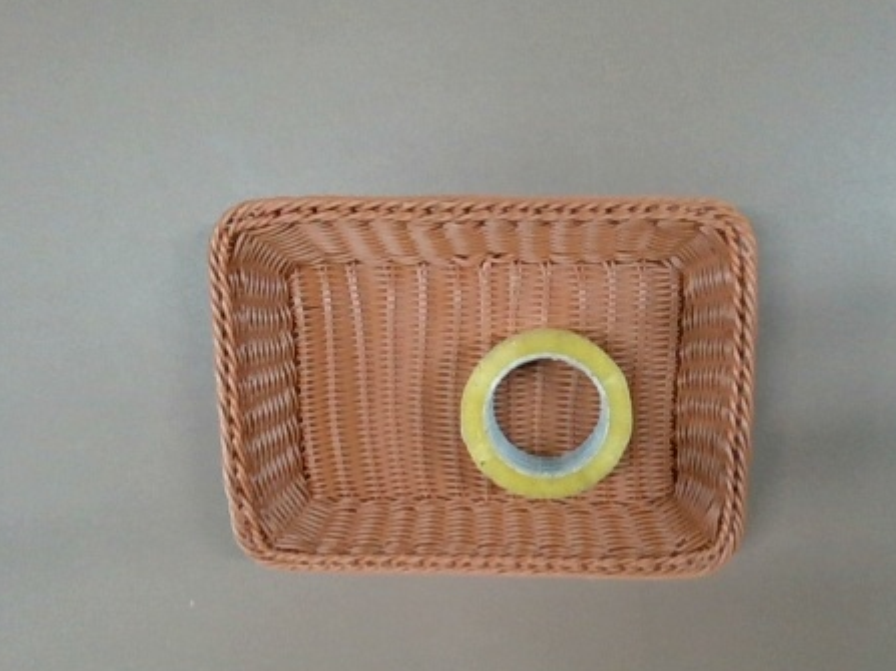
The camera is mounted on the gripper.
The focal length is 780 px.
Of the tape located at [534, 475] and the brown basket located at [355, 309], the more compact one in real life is the tape.
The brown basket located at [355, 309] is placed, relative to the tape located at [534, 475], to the left in this shot.
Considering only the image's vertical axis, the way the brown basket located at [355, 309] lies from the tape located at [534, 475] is up.
